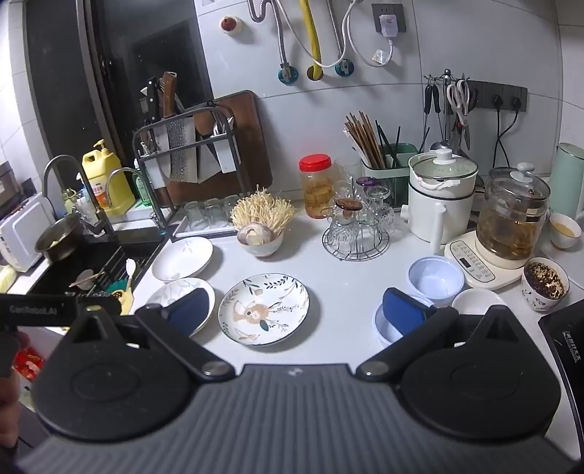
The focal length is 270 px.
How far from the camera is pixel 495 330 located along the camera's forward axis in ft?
0.22

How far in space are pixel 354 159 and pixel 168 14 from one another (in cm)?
81.6

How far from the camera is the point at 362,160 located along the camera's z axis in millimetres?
703

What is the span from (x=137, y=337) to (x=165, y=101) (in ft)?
2.19

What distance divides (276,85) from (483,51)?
0.66 metres

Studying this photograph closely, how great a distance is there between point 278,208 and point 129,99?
0.82 m

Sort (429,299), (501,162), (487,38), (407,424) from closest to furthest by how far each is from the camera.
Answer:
1. (407,424)
2. (429,299)
3. (487,38)
4. (501,162)

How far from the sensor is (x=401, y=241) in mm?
638

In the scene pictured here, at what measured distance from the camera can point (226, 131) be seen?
61.7 centimetres

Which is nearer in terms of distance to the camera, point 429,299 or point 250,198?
point 429,299

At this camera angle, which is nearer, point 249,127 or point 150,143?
point 150,143

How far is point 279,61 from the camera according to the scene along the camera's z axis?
0.65m

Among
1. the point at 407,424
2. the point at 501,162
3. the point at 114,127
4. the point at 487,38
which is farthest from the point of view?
the point at 114,127

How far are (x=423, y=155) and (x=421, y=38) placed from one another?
1.144 ft

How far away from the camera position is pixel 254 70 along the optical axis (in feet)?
2.19

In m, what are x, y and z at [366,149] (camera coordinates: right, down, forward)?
(0.184, -0.197, 0.674)

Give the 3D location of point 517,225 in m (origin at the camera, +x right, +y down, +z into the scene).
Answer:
(0.425, 0.002, 0.391)

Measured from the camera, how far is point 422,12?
0.52 meters

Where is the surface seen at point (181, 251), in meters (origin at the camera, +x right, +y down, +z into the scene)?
(-0.333, 0.077, 0.739)

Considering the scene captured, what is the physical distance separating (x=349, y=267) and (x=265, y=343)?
10.43 inches

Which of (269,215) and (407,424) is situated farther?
(269,215)

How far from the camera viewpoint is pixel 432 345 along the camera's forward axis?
6.7 cm

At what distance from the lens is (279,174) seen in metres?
0.84
